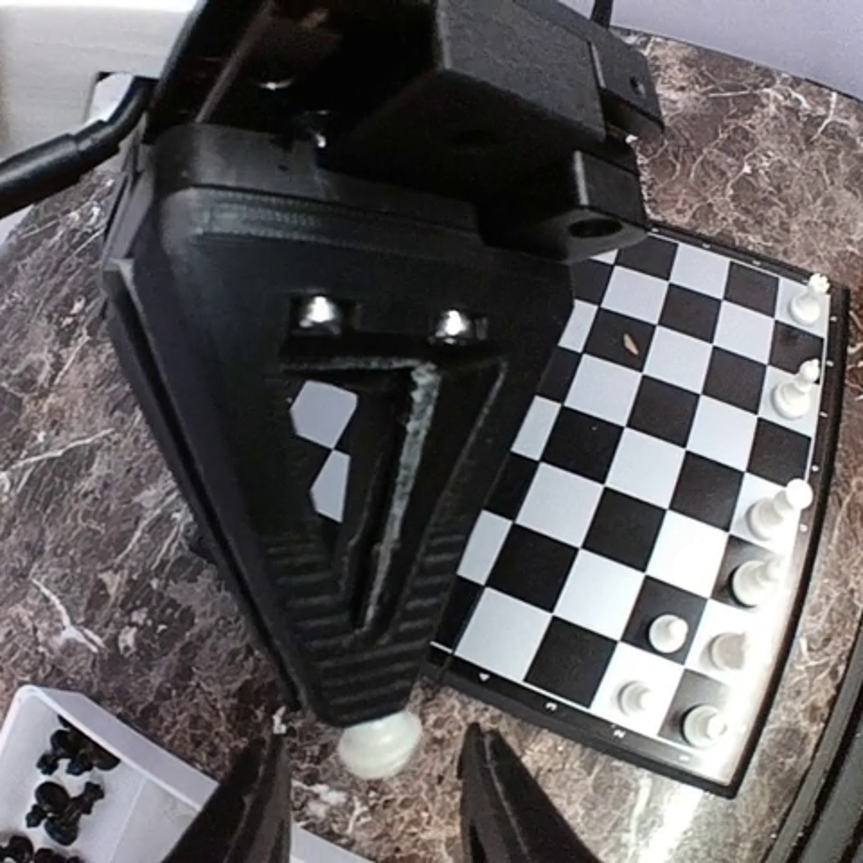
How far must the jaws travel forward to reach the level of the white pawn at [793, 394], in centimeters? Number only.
17.4

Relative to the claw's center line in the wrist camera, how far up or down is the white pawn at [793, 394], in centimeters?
0.3 up

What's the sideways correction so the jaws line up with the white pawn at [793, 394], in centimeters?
20.7 right

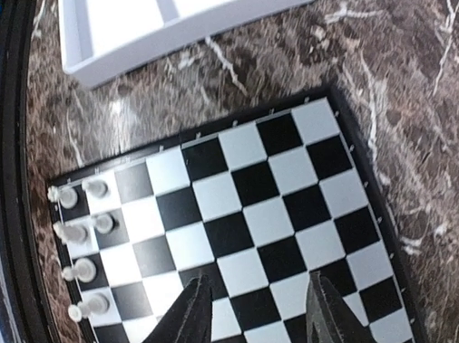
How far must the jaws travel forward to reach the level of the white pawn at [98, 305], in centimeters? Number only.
6.0

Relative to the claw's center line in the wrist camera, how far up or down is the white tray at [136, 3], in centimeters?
8.7 up

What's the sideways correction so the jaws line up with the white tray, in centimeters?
13.8 left

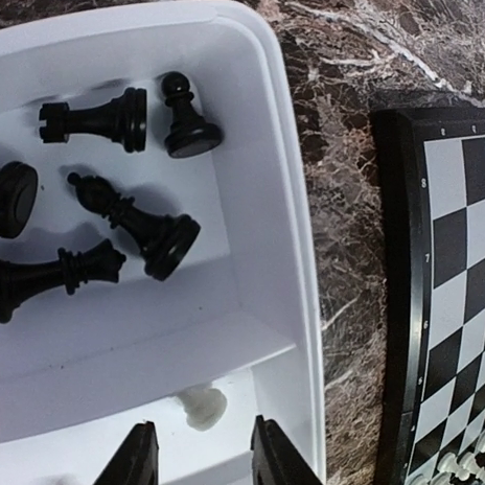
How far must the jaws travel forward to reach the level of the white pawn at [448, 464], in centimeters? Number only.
3.4

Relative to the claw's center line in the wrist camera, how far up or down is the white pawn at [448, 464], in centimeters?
11.6 down

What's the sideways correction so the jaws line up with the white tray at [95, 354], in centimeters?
3.4 left

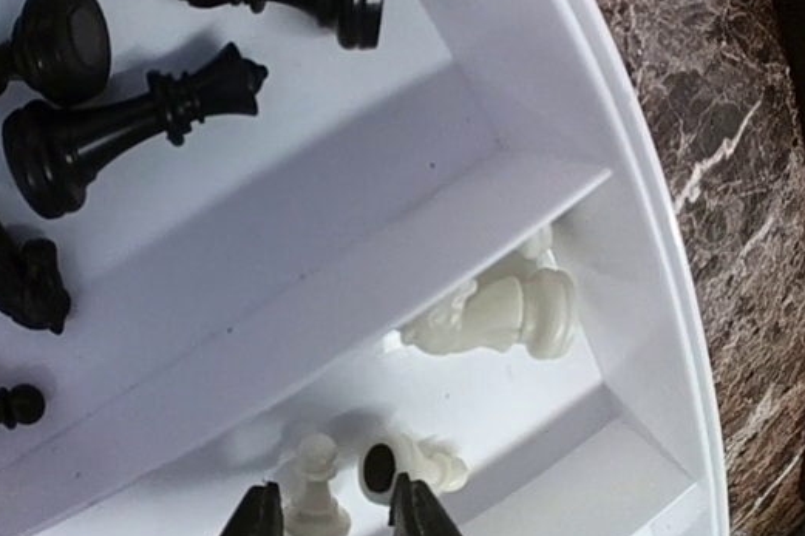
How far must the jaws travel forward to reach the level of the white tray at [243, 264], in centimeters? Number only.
1.9

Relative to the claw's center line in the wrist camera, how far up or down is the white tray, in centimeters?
4.3 up

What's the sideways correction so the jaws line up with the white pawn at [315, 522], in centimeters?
0.4 left

